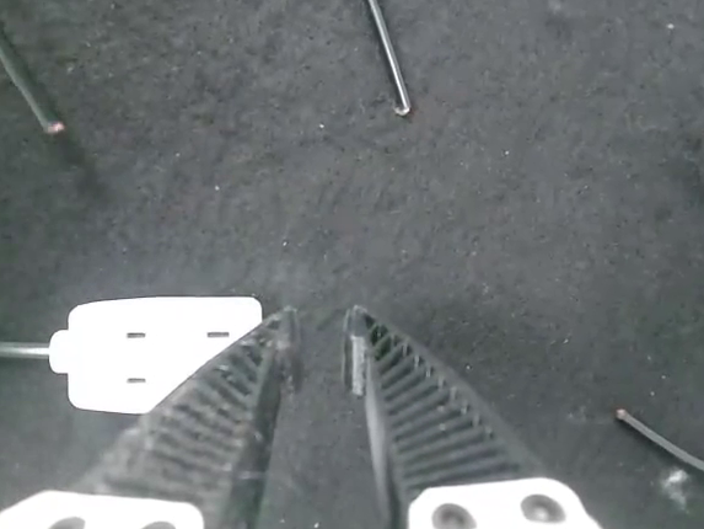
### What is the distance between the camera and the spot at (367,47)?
6.8 inches

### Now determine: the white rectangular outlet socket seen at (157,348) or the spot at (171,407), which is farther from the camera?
the white rectangular outlet socket seen at (157,348)

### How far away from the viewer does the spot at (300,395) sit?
6.6 inches

